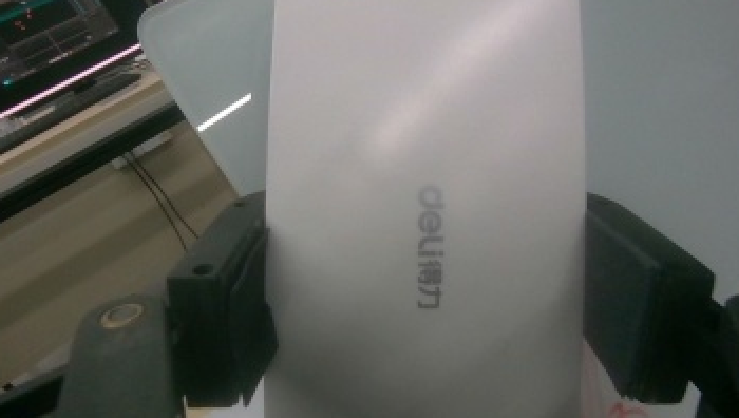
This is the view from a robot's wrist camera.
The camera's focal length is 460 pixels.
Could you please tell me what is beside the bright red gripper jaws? The gripper jaws are black, not red; a pale object is between them.
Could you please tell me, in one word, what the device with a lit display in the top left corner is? Monitor
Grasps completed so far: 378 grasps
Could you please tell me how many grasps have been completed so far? 378 grasps
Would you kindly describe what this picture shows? A pale, smooth object with a brand name printed on it is held between two black gripper jaws, with a light-coloured table and a desk with a screen in the background.
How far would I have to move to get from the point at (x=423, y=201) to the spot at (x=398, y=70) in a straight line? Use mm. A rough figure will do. 24mm.
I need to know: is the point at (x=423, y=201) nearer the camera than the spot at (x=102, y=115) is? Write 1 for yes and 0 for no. 1
